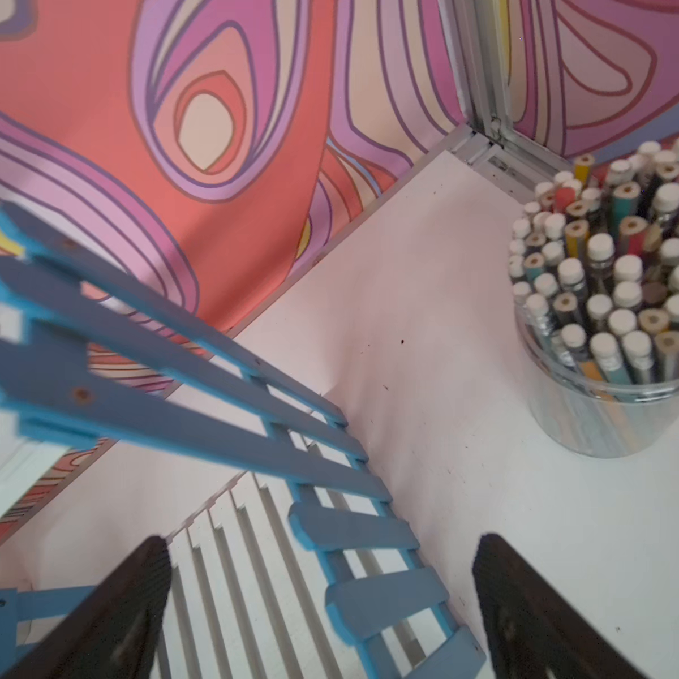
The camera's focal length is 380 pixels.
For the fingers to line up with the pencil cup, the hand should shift 14.0 cm right.
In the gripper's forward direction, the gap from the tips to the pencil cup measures 9.5 cm.
